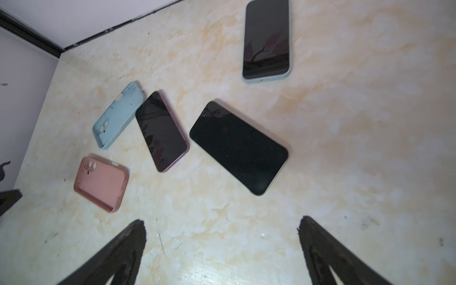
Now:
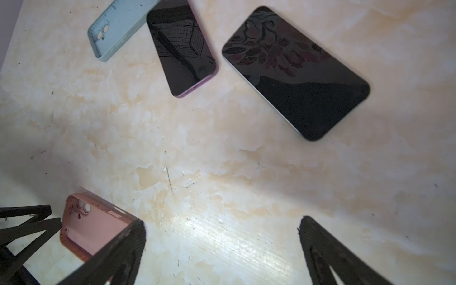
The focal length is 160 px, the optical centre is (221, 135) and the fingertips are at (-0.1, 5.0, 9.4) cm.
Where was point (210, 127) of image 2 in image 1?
[188, 194]
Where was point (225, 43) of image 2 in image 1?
[191, 127]
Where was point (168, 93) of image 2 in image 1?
[155, 170]
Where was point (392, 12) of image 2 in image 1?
[293, 96]
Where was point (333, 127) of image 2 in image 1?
[270, 183]
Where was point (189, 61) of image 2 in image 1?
[167, 144]
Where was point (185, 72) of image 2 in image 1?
[165, 152]
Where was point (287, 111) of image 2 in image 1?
[239, 174]
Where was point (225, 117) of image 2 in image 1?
[198, 183]
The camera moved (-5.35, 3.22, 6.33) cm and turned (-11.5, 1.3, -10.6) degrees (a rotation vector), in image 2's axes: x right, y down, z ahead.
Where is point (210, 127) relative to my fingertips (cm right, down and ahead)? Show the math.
In image 1: (188, 194)
Lens distortion: small
Corrected for the turn = (188, 194) rotated by (11.5, -1.3, 10.6) degrees = (179, 153)
Disparity in x = 179 - 210 = -31 px
Pixels from centre = 179 - 221 = -42 px
Depth = (focal length · move right - pixels from centre · move ahead) / disparity = (160 · (-5.35) - (-42) · 6.33) / (-31) = (-856 - (-265.86)) / (-31) = -590.14 / (-31) = 19.0 cm
Right of the camera ≈ -1.3 cm
Down from the camera ≈ -0.8 cm
From the fingertips = (right, down, depth) - fingertips = (-1.3, -0.8, 19.0) - (-0.1, 5.0, 9.4) = (-1.2, -5.8, 9.6) cm
Between the fingers? no
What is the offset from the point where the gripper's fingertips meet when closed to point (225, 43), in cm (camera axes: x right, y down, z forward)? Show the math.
In image 1: (191, 127)
Lens distortion: small, but non-square pixels can throw off triangulation
Depth ≈ 19.4 cm
Right of the camera ≈ 0.5 cm
Down from the camera ≈ -10.4 cm
From the fingertips = (right, down, depth) - fingertips = (0.5, -10.4, 19.4) - (-0.1, 5.0, 9.4) = (0.6, -15.4, 10.0) cm
Between the fingers? no
